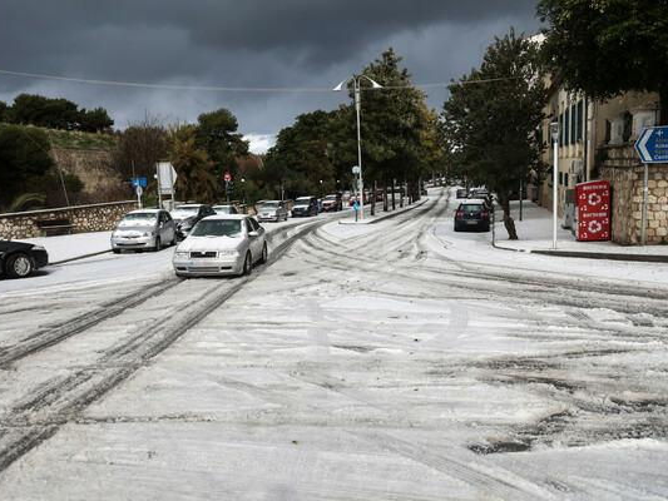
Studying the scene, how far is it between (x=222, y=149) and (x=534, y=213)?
146 ft

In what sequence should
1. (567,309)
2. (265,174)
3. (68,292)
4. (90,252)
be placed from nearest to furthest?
(567,309)
(68,292)
(90,252)
(265,174)

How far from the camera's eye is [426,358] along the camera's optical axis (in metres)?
6.47

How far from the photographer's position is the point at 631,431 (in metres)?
4.48

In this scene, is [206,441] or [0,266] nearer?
[206,441]

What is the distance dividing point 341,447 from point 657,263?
1237cm

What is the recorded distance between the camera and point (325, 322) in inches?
329

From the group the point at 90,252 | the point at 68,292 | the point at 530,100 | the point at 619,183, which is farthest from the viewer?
the point at 530,100

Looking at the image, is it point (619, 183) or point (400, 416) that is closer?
point (400, 416)

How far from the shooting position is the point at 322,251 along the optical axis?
18.7 metres

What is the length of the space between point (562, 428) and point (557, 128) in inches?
485

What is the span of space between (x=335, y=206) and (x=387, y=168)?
15642mm

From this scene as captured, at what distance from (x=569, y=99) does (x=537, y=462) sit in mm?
29853

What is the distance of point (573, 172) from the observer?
2658cm

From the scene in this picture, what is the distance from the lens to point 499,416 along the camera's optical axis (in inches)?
189

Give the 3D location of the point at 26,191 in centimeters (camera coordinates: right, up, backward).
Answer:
(-2417, 469, -4070)

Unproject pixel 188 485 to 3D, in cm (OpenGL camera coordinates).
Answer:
(-104, -168, -373)

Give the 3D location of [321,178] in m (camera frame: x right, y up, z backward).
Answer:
(-1.81, 10.29, -74.79)

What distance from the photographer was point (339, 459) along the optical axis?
4.08 m

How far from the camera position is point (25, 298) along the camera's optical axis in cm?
1089

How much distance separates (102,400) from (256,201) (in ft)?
158

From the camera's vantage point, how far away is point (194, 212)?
2659 centimetres

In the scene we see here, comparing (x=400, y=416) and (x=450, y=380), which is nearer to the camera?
(x=400, y=416)
